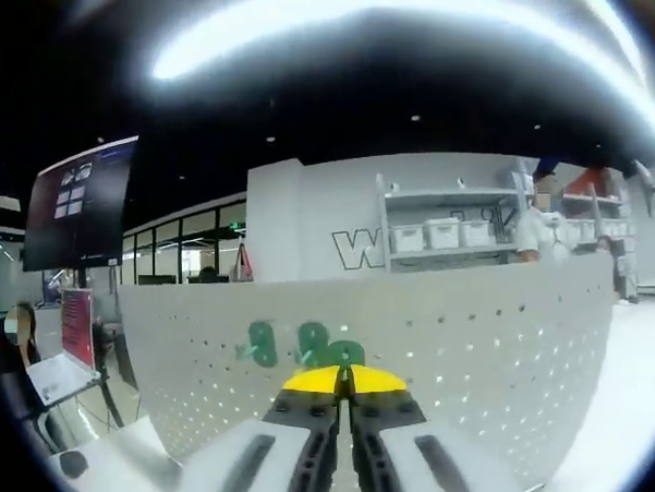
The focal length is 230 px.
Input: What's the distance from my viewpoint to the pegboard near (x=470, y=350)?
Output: About 0.15 m
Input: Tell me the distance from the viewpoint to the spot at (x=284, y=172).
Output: About 2.86 m
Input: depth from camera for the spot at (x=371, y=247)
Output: About 2.65 m
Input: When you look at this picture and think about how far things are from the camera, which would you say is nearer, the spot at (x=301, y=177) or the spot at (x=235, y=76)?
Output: The spot at (x=235, y=76)
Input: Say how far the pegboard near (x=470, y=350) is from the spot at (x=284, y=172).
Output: About 2.98 m
